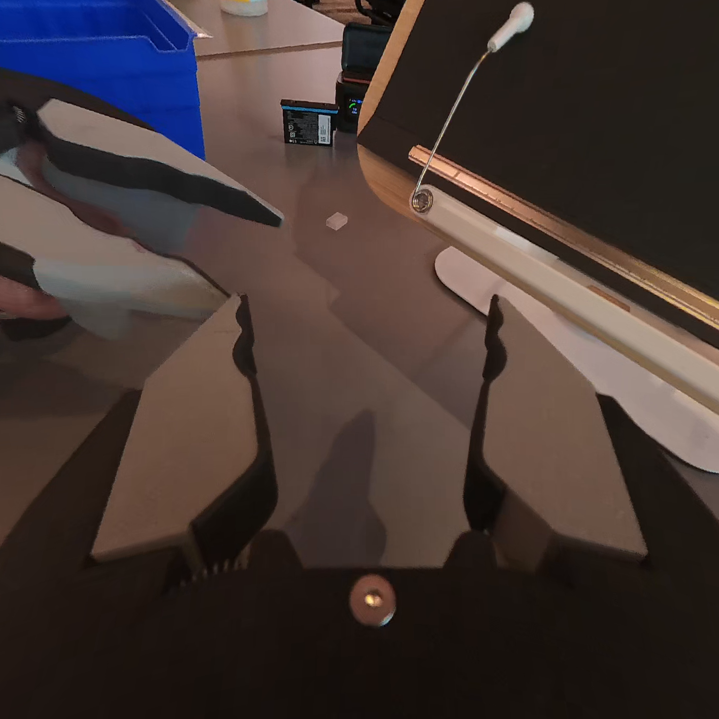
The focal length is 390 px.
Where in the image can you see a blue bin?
(55, 29)

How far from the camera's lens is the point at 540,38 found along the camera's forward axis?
161 mm

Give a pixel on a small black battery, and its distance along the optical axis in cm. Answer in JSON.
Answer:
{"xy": [308, 122], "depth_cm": 38.0}

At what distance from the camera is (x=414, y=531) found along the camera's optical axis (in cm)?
19.0

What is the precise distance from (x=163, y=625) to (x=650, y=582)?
6.5cm

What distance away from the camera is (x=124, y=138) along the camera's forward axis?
0.16 metres

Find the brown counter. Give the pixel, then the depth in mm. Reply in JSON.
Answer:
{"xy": [359, 359], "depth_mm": 244}

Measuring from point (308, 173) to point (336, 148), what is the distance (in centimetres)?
6.2

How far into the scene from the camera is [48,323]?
0.791 ft

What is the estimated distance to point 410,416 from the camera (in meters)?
0.22

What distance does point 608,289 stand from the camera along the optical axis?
16.6 cm

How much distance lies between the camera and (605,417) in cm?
8.1

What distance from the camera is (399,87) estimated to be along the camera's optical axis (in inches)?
7.98

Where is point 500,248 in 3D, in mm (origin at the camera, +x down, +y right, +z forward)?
(-51, 64, 170)

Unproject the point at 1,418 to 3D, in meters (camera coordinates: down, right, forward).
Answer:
(0.027, -0.178, 0.207)

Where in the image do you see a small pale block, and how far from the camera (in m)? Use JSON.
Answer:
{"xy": [336, 221], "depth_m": 0.318}

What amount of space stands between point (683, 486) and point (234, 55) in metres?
0.69

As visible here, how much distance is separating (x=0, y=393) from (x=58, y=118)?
0.472 ft
